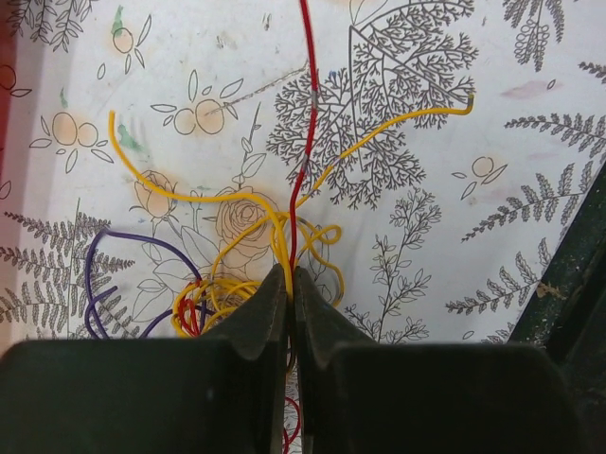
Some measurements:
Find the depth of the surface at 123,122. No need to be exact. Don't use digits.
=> Six inches.
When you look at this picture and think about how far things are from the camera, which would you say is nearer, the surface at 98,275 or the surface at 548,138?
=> The surface at 548,138.
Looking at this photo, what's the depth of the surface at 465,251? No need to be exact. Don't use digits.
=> Six inches.
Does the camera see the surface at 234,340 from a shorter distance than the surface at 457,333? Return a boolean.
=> True
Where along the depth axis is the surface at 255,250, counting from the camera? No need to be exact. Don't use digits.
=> Six inches.
